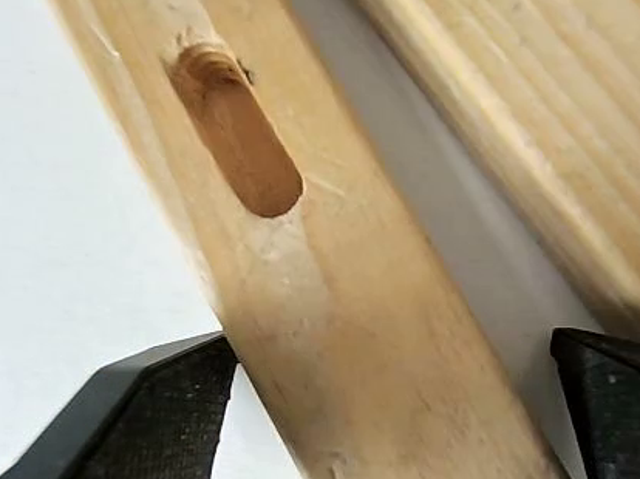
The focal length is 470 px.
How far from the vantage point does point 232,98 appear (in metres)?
0.105

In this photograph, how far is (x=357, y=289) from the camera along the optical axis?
8.2 cm

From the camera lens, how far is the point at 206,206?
98 mm

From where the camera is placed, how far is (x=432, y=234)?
10.8cm

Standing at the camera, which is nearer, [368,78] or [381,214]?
[381,214]

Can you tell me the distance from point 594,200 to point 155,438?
0.286 feet

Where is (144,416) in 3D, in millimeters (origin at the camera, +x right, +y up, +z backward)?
(-25, -25, -68)

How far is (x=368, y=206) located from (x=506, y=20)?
51mm

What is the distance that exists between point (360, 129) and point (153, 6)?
51 mm

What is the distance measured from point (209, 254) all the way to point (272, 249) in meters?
0.015

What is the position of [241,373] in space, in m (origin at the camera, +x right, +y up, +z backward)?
(-0.017, -0.030, -0.103)

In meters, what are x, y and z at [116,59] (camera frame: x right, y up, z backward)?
(-0.040, 0.035, -0.107)

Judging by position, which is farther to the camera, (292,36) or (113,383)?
(292,36)

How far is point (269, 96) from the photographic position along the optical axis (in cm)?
10.0

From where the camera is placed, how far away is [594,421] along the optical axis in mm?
72

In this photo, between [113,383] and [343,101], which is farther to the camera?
[343,101]

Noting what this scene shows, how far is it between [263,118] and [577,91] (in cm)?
6.3

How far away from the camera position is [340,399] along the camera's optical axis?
0.078 metres

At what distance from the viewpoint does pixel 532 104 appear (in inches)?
3.70

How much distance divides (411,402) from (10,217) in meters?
0.102

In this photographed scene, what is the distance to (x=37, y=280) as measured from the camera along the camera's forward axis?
116 mm
